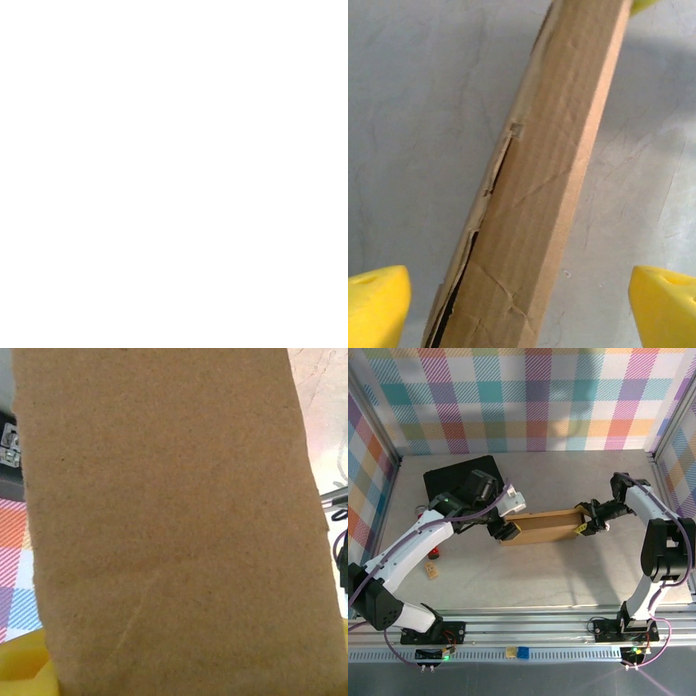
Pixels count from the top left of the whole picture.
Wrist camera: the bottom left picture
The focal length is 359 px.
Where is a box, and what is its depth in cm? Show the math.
Location: (172, 502)
Endpoints: (27, 510), (312, 477)
Apparent span = sqrt((312 - 27)**2 + (510 - 477)**2) = 287 px
Physical span ~ 5.5 cm
Depth = focal length * physical span / apparent span = 359 * 5.5 / 287 = 6.9 cm
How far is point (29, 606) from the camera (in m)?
0.795
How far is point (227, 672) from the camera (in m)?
0.066
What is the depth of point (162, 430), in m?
0.070
